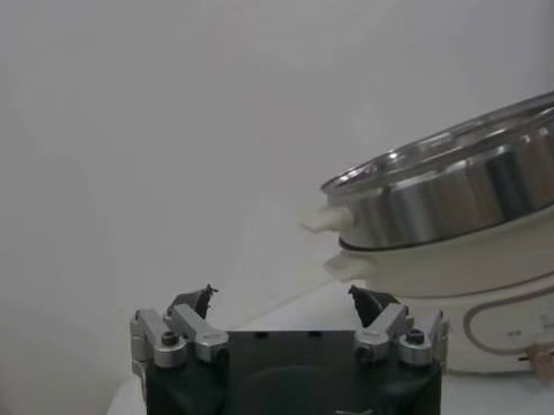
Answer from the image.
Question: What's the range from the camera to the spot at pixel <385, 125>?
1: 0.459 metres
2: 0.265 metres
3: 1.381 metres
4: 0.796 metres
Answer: 4

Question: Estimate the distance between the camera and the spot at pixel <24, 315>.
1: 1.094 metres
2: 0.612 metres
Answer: 2

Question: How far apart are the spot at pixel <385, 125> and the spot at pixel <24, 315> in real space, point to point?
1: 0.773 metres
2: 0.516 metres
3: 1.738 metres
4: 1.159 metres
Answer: 1

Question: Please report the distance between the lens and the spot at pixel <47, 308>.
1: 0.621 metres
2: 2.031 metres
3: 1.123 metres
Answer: 1

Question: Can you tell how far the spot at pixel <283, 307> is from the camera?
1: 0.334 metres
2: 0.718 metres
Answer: 2

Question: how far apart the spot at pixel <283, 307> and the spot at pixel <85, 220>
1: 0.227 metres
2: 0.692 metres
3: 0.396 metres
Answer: 3

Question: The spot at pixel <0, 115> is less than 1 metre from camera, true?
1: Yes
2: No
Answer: 1

